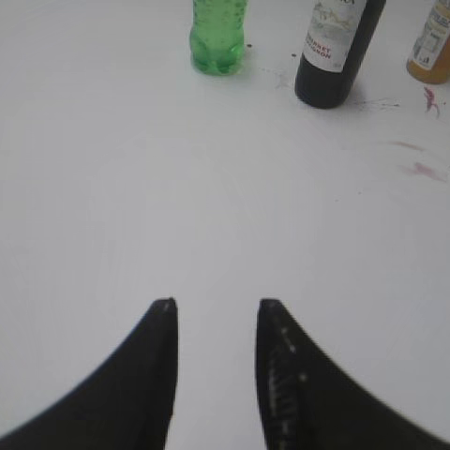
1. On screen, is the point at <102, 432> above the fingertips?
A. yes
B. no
B.
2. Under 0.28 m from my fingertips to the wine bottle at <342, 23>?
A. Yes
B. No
B.
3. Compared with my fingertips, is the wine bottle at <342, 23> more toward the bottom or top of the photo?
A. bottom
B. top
B.
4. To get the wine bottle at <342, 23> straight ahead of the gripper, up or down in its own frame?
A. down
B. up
B.
